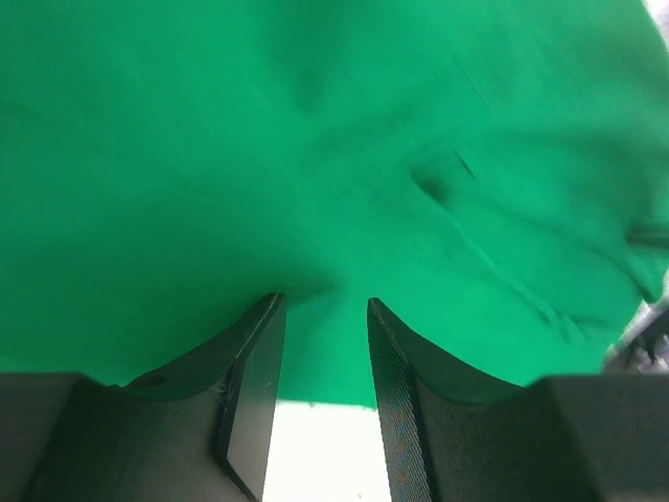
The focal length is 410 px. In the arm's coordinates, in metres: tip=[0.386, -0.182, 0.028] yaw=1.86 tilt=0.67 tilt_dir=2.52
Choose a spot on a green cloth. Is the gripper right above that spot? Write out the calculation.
Green cloth: pixel (454, 161)
Where the gripper would land: (297, 280)
Error right in the image ~ 0.081 m
Error up in the image ~ 0.036 m
Image right, in the arm's axes = (cos(yaw), sin(yaw)) = (cos(1.86), sin(1.86)) = (-0.285, 0.958)
Image up, in the arm's axes = (-sin(yaw), cos(yaw)) = (-0.958, -0.285)
Move = error right * image right + error up * image up = 0.081 * (-0.285, 0.958) + 0.036 * (-0.958, -0.285) = (-0.058, 0.067) m
Target = tip + move = (0.386, -0.182) + (-0.058, 0.067) = (0.328, -0.115) m
Distance to move = sqrt((-0.058)**2 + 0.067**2) = 0.089 m
Lined up (within 0.02 m)? 0.089 >= 0.02, so no
